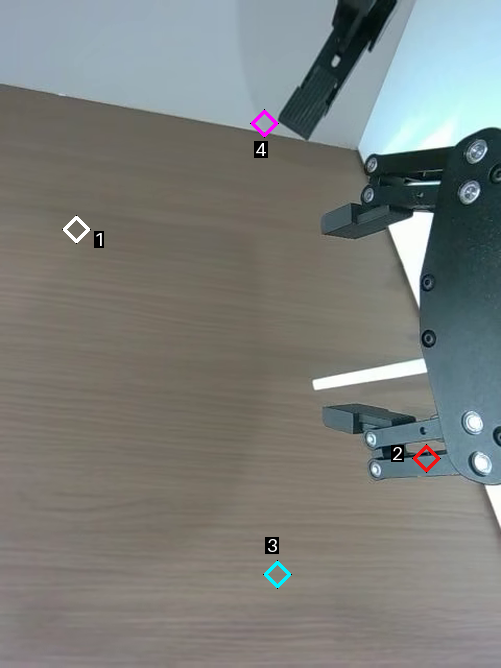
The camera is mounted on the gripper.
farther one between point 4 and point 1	Point 4.
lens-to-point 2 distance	0.14 meters.
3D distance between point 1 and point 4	0.41 meters.
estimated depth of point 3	0.28 meters.
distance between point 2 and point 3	0.20 meters.
